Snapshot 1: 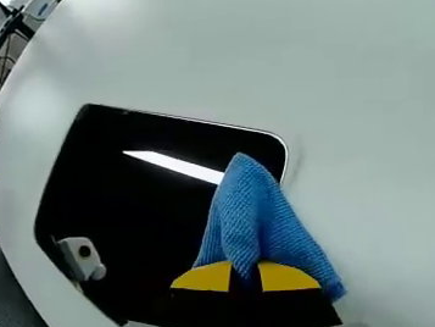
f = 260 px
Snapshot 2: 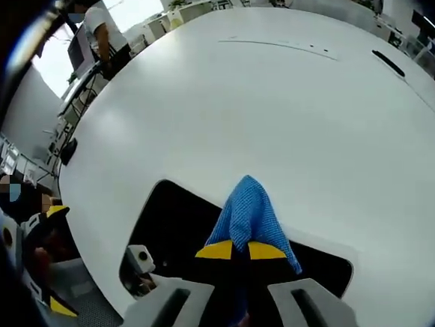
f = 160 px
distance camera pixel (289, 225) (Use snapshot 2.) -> Estimated at 118mm.
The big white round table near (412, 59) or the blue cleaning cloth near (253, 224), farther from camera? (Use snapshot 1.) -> The big white round table, I'd say.
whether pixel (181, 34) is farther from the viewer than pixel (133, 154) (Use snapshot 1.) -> yep
